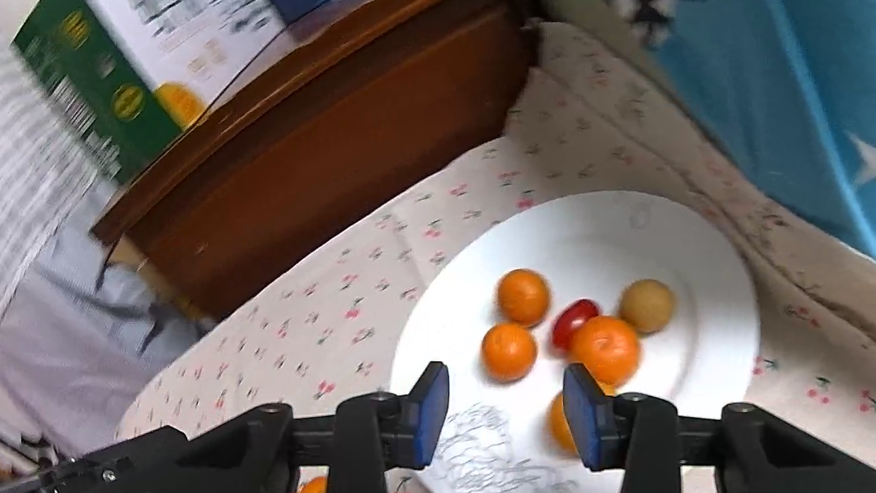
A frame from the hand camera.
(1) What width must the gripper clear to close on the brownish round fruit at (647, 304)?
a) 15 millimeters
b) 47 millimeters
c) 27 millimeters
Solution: c
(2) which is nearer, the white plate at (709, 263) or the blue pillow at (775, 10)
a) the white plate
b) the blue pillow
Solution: b
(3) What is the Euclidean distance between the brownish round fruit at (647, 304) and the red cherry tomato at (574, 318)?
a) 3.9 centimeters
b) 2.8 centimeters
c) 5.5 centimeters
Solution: a
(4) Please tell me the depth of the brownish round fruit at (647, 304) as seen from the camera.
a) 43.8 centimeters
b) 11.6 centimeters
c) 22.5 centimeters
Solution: c
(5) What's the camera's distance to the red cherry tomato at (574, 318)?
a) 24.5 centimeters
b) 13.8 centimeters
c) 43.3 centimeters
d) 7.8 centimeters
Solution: a
